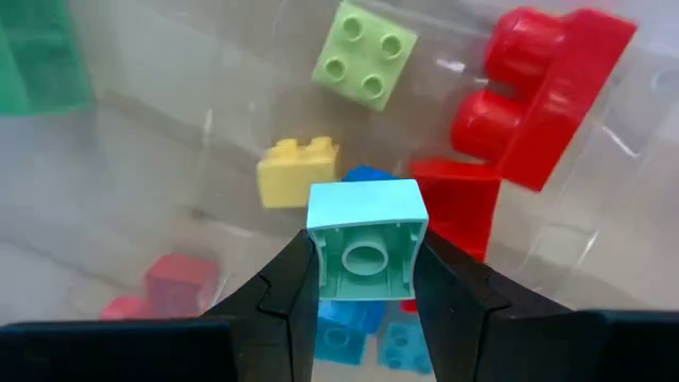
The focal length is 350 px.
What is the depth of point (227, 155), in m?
0.18
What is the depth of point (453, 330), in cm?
7.4
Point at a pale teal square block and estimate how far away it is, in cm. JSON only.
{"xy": [367, 239], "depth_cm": 9.5}
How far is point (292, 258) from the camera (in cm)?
8.3
